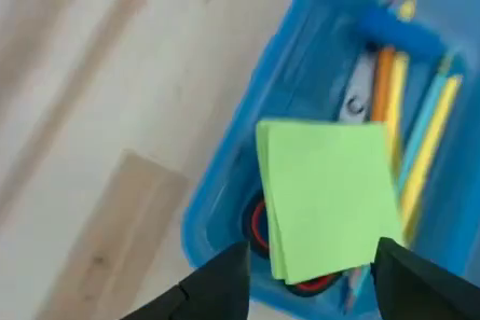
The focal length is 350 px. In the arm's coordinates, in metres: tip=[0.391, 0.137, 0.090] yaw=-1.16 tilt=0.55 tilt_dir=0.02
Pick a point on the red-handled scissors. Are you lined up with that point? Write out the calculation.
Red-handled scissors: pixel (255, 223)
Going straight down, the gripper lands at: (277, 253)
Offset right in the picture ≈ -0.007 m
Offset up in the picture ≈ 0.015 m
Picture right, in the arm's axes = (cos(yaw), sin(yaw)) = (cos(-1.16), sin(-1.16)) = (0.399, -0.917)
Picture up, in the arm's axes = (-sin(yaw), cos(yaw)) = (0.917, 0.399)
Move = offset right · picture right + offset up · picture up = -0.007 · (0.399, -0.917) + 0.015 · (0.917, 0.399) = (0.011, 0.012) m
Target = tip + move = (0.391, 0.137) + (0.011, 0.012) = (0.402, 0.149) m
Distance to move = √(0.011² + 0.012²) = 0.016 m
Lined up (within 0.02 m)? 0.016 < 0.02, so yes
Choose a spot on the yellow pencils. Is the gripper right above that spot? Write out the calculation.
Yellow pencils: pixel (434, 133)
Going straight down, the gripper lands at: (277, 253)
Offset right in the picture ≈ 0.108 m
Offset up in the picture ≈ 0.074 m
Picture right, in the arm's axes = (cos(yaw), sin(yaw)) = (cos(-1.16), sin(-1.16)) = (0.399, -0.917)
Picture up, in the arm's axes = (-sin(yaw), cos(yaw)) = (0.917, 0.399)
Move = offset right · picture right + offset up · picture up = 0.108 · (0.399, -0.917) + 0.074 · (0.917, 0.399) = (0.111, -0.070) m
Target = tip + move = (0.391, 0.137) + (0.111, -0.070) = (0.502, 0.067) m
Distance to move = √(0.111² + (-0.070)²) = 0.131 m
Lined up (within 0.02 m)? 0.131 ≥ 0.02, so no
